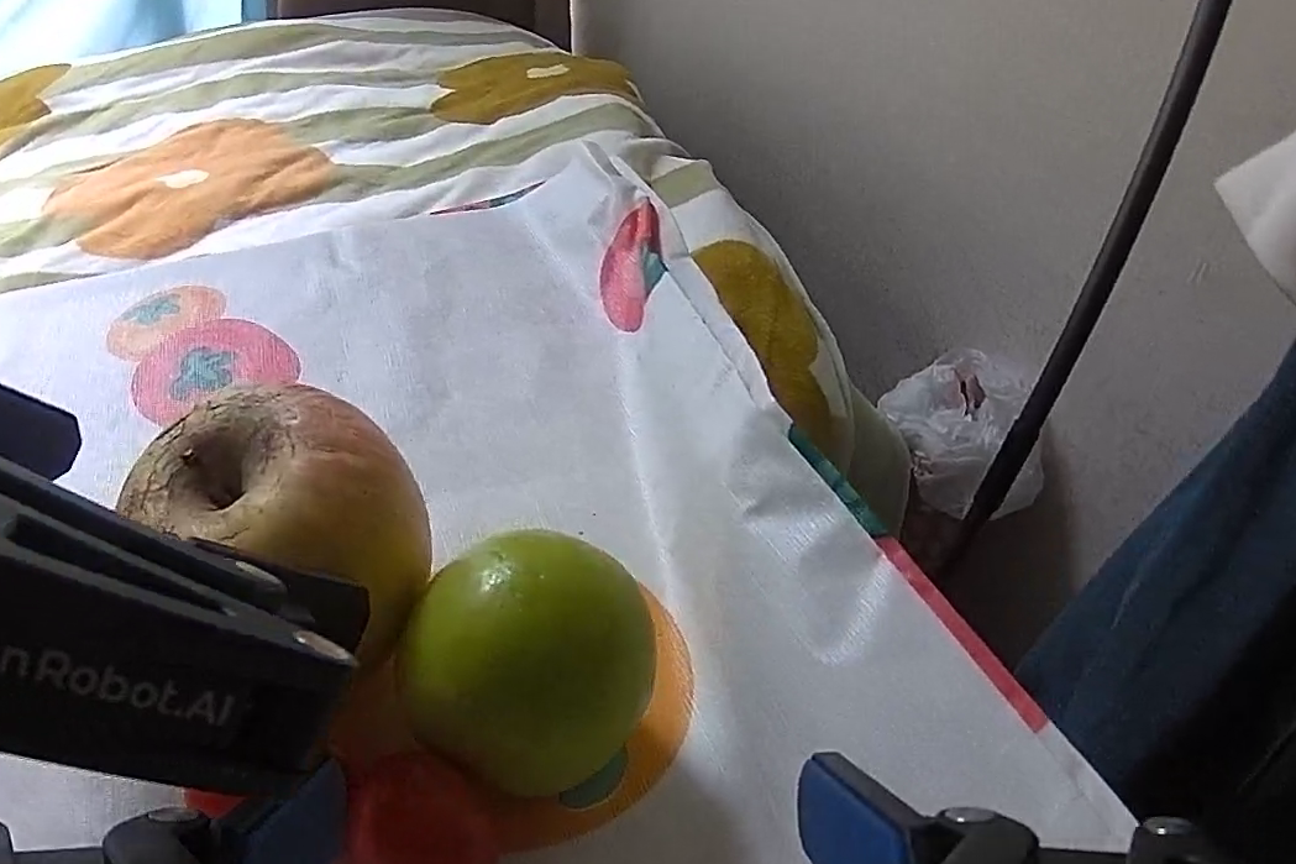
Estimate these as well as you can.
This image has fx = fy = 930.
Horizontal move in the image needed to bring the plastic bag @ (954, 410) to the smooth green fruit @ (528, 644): left.
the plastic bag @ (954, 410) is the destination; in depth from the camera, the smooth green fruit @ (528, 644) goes farther
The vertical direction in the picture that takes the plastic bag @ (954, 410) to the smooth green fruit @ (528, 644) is down.
